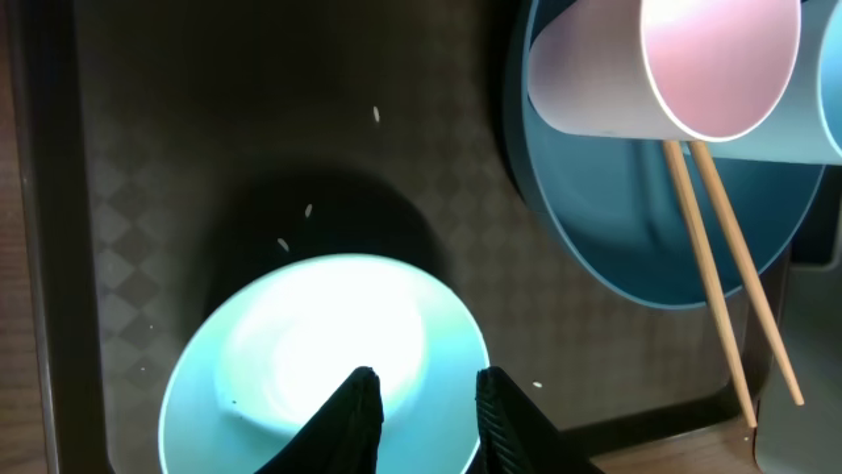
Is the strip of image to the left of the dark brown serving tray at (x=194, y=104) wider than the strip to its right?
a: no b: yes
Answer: a
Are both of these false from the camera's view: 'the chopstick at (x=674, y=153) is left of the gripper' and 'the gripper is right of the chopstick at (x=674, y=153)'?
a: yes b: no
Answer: a
